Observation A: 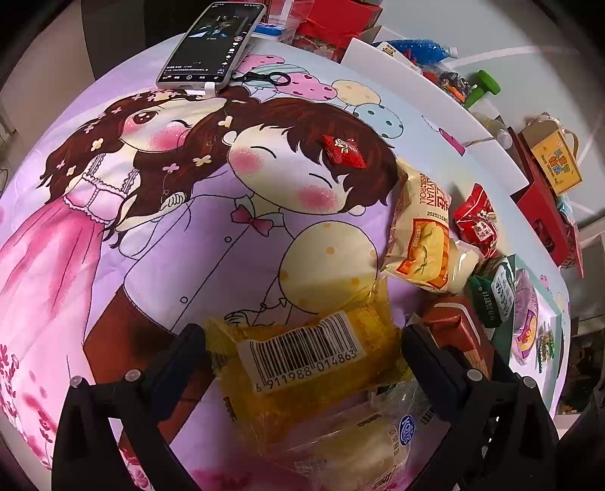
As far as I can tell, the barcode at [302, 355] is 8.8 cm from the camera.
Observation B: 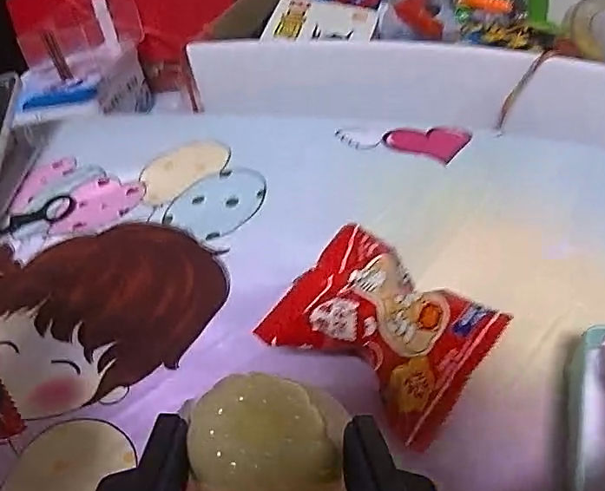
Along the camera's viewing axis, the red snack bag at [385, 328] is 18.7 cm out.
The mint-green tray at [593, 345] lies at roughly 18.2 cm from the camera.
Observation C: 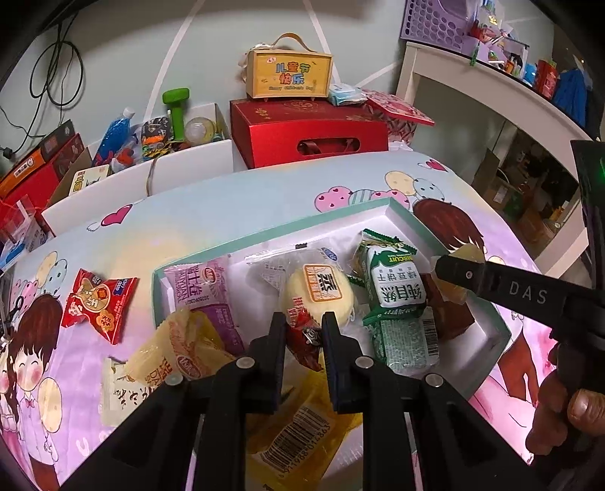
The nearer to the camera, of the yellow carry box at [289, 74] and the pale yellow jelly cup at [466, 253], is the pale yellow jelly cup.
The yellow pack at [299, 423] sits 10.6 cm from the camera.
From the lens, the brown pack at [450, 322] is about 17.2 cm away.
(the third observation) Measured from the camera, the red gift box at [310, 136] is 41.1 cm away.
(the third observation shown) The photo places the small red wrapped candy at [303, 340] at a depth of 11.8 cm.
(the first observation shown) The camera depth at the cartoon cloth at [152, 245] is 12.0 cm.
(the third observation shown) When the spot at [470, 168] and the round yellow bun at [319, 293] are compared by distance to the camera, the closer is the round yellow bun at [319, 293].
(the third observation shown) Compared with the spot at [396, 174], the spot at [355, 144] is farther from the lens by 10.7 cm.
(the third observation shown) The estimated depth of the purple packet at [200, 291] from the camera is 16.5 cm.
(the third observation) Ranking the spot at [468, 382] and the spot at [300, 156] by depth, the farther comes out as the spot at [300, 156].
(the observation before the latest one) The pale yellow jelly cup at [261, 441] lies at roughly 10.3 cm from the camera.
